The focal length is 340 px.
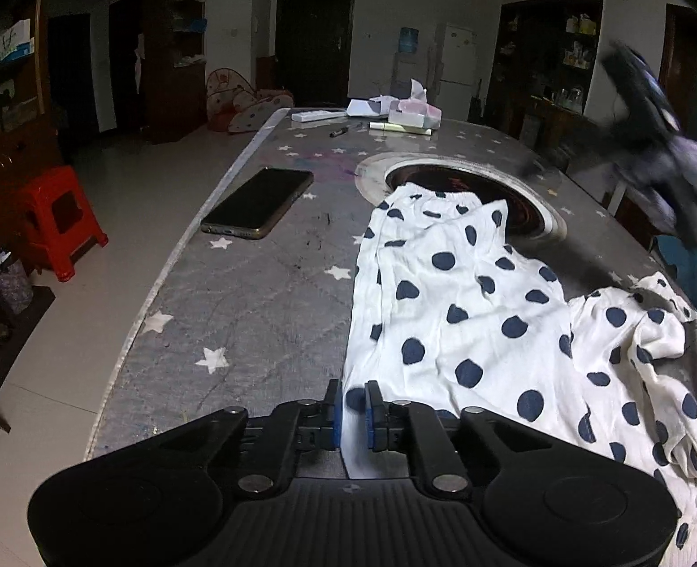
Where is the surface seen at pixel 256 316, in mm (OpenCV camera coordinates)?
(-67, 23, 236)

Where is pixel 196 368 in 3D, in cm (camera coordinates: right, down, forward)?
(-9.9, 5.4, 19.6)

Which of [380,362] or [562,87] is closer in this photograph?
[380,362]

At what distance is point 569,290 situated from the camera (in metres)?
0.288

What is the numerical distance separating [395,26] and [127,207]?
408.0 centimetres

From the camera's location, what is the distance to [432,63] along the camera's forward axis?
148.03 inches

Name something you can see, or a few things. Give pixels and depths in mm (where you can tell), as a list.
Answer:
- grey star-patterned table (261, 315): 238 mm
- red stool (55, 216)
- round cooktop (445, 164): 546 mm
- phone (261, 202): 355 mm
- pen (344, 130): 646 mm

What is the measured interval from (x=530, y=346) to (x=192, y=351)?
226 millimetres

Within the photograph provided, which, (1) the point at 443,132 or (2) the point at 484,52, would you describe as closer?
(1) the point at 443,132

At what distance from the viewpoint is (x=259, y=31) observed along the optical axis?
3.213 meters

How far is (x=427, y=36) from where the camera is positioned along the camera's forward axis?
11.752ft

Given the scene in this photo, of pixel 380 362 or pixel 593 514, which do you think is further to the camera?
pixel 380 362

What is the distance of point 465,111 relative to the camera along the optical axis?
12.830 feet

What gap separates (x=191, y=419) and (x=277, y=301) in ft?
0.361

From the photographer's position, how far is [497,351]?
0.642 ft

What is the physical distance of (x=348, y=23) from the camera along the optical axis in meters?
3.569

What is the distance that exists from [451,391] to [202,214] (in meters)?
0.324

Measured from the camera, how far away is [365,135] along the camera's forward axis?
64.0 cm
